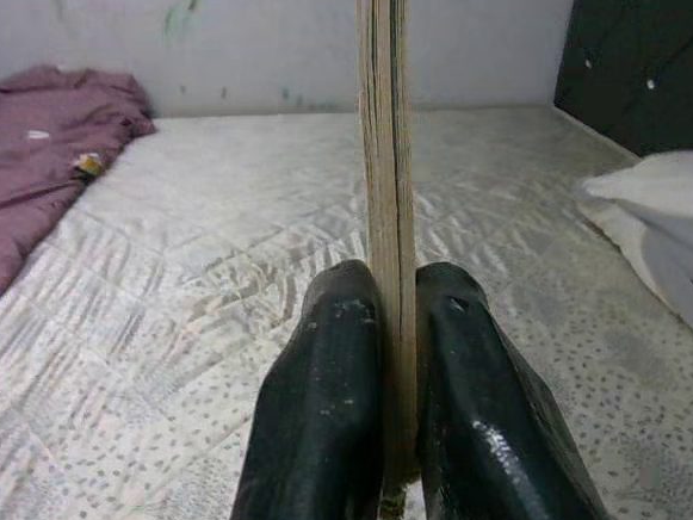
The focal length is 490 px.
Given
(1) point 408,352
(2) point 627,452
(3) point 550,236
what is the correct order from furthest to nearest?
(3) point 550,236, (2) point 627,452, (1) point 408,352

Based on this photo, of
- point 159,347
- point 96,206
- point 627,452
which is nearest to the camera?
point 627,452

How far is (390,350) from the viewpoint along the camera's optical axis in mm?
76

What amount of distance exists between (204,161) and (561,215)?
0.786m

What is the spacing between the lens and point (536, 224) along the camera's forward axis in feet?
2.824

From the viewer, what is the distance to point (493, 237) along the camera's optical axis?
822mm

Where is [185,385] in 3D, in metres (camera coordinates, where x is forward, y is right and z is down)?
(0.558, -0.185, 0.144)

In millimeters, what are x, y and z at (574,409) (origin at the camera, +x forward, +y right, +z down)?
(517, 247, 163)

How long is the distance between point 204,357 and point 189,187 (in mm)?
520

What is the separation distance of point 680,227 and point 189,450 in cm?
67.0

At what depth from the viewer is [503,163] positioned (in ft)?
3.590

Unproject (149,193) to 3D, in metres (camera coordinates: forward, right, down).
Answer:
(0.994, -0.403, -0.136)

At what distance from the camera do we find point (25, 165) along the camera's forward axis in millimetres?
1034

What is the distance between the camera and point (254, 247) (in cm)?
80.7

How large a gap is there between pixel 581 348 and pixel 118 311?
0.616m

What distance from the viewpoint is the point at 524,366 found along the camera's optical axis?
0.219 feet

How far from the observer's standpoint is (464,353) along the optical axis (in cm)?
6.5

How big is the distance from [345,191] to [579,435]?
63.4 cm

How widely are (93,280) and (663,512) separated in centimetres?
76.4

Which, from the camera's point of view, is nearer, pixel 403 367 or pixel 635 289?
pixel 403 367

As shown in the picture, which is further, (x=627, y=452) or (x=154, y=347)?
(x=154, y=347)

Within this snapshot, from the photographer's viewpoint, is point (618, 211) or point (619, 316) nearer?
point (619, 316)

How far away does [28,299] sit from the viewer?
707 millimetres
